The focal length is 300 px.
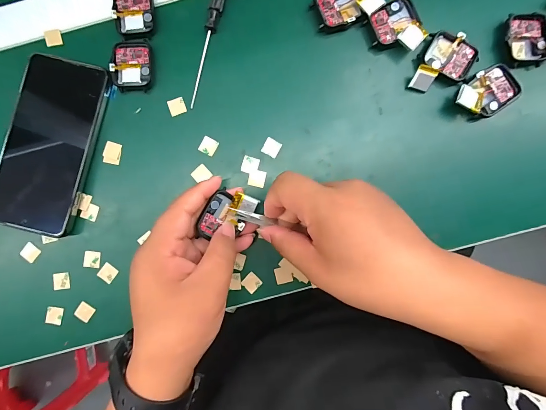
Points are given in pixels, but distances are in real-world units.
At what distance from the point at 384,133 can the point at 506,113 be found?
0.114 m

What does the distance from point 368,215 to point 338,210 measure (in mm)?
19

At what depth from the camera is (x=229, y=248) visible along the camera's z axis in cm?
23.1

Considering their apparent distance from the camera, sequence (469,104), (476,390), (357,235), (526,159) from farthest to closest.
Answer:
(526,159) > (469,104) > (476,390) > (357,235)

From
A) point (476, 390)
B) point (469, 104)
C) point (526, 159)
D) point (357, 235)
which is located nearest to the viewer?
point (357, 235)

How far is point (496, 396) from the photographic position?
208mm

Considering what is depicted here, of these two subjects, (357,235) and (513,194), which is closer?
(357,235)

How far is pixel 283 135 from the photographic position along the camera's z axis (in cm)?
28.0

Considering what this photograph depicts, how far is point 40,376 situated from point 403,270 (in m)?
1.291

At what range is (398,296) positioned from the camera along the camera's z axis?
193 mm

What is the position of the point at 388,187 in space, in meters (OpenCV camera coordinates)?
(0.107, -0.017, 0.288)

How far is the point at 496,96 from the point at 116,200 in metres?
0.366

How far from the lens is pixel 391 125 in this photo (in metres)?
0.286

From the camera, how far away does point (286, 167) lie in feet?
0.923

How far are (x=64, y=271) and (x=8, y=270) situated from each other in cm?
5.7

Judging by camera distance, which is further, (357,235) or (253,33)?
(253,33)

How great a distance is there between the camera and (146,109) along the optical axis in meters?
0.273

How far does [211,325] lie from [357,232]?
11.8cm

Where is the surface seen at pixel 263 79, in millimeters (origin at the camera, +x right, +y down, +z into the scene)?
(-9, -121, 278)

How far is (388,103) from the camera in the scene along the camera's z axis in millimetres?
285

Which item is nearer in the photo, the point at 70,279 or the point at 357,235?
the point at 357,235

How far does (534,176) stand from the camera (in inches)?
11.85

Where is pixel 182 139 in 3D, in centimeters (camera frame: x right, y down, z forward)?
(-8.7, -6.3, 27.5)
